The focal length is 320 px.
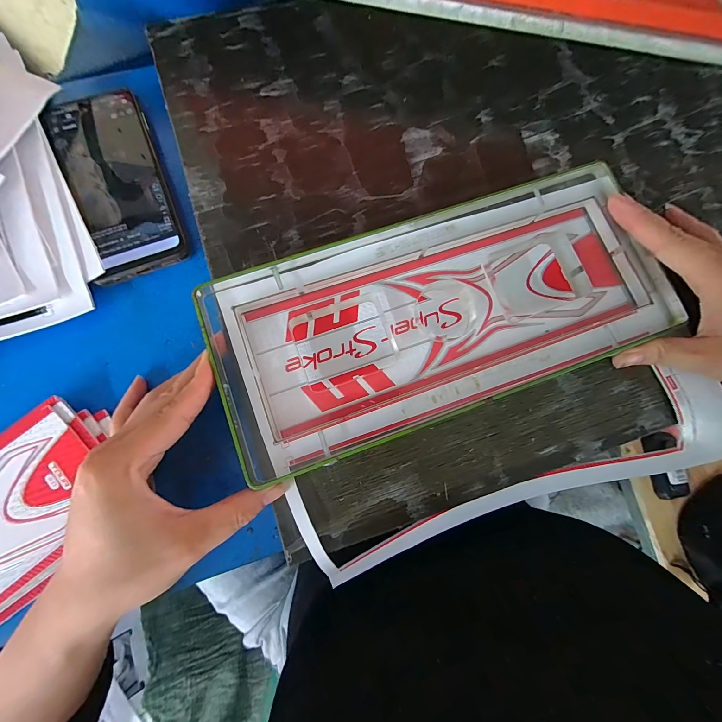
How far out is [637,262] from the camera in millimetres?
229

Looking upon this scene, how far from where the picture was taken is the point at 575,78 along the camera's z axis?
28.9 cm

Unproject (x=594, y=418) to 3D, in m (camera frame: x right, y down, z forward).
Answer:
(0.167, 0.041, 0.231)

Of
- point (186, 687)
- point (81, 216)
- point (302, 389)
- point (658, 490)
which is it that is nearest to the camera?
point (302, 389)

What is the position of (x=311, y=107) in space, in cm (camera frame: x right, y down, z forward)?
(-4.1, -21.0, 26.9)

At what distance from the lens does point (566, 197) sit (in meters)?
0.24

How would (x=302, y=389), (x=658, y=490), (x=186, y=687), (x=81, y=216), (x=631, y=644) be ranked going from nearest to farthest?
(x=302, y=389), (x=81, y=216), (x=631, y=644), (x=186, y=687), (x=658, y=490)

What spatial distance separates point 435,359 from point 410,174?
0.15m

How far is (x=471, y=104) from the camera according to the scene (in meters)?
0.28

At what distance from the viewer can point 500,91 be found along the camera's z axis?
284 millimetres

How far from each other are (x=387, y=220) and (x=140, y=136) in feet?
0.71

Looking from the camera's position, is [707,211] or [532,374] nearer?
[532,374]

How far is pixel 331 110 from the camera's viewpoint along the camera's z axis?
269 millimetres

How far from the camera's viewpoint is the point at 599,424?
230 millimetres

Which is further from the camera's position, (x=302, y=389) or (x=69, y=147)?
(x=69, y=147)

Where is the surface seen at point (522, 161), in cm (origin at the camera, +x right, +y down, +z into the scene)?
(13.4, -16.6, 27.0)

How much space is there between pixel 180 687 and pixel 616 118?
85.8cm

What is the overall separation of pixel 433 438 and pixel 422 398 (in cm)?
3.1

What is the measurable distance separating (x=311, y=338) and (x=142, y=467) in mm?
122

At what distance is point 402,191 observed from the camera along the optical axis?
25.9cm

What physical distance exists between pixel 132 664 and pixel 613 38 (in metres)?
0.88

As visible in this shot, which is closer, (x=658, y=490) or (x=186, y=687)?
(x=186, y=687)

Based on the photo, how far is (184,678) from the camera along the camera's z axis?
47.6 centimetres
